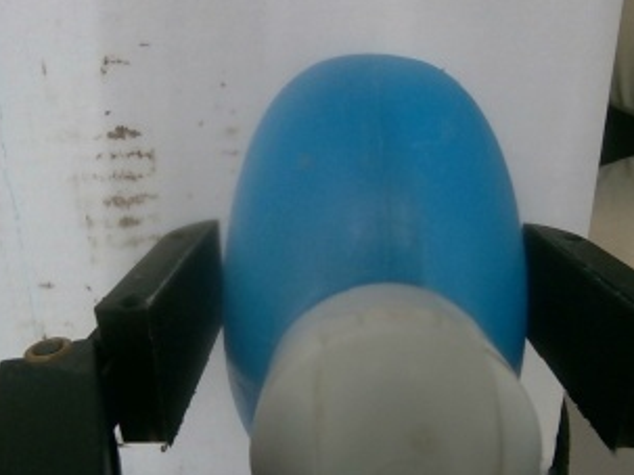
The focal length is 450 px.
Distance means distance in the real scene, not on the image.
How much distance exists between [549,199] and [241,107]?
0.526 feet

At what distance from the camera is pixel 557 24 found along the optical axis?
208mm

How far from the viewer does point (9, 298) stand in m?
0.25

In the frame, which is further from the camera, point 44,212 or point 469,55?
point 44,212

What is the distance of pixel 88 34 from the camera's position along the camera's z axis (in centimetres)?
21.5

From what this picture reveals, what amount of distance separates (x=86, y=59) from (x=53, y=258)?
104 mm

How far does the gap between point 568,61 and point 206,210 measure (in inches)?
7.49

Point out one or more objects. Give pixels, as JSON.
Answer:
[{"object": "bottle", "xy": [373, 206]}, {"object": "white cap", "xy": [398, 394]}]

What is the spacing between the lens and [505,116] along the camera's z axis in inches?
8.57

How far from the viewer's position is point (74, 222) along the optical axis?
0.777 ft

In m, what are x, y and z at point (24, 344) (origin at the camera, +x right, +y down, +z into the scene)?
(-0.164, 0.060, 0.254)

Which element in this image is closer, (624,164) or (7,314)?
(7,314)

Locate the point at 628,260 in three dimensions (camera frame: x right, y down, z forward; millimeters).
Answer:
(249, 18, 356)

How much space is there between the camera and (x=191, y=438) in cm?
26.6

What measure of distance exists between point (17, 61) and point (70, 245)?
0.09m

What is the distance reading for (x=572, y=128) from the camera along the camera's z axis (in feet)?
0.72

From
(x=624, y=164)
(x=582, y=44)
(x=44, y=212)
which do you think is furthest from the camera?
(x=624, y=164)

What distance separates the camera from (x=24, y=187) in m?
0.23
